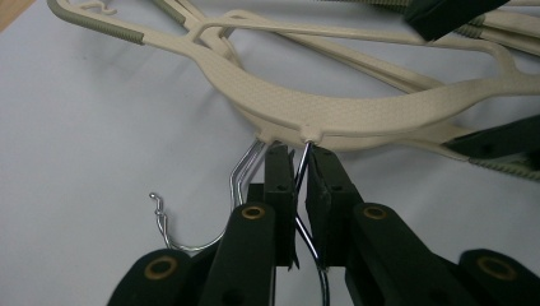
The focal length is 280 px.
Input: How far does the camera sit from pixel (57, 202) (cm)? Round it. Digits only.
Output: 17
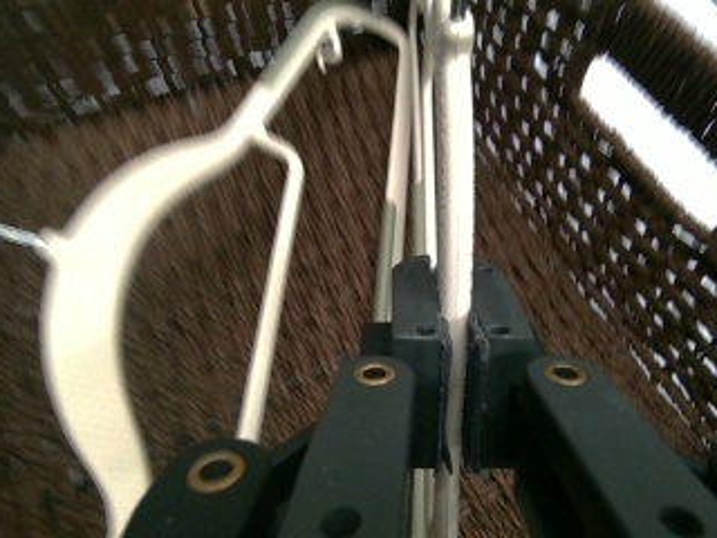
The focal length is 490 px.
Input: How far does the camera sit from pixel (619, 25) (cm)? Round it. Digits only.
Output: 17
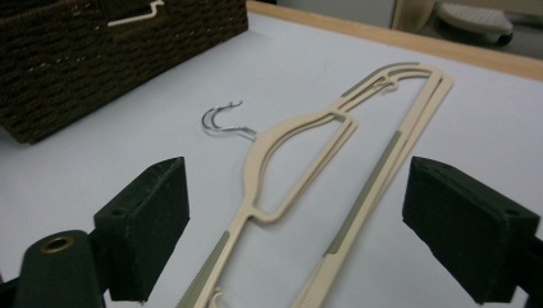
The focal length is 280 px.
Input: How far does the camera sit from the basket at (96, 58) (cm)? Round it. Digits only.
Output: 34
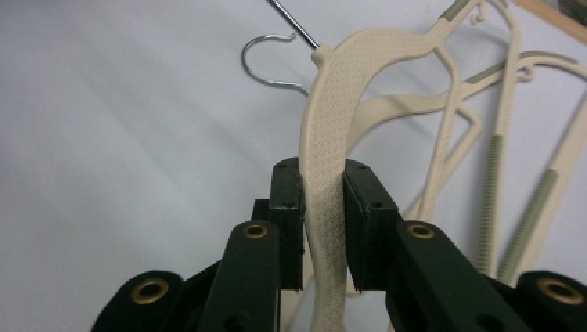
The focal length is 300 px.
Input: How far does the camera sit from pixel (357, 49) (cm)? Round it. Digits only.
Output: 10
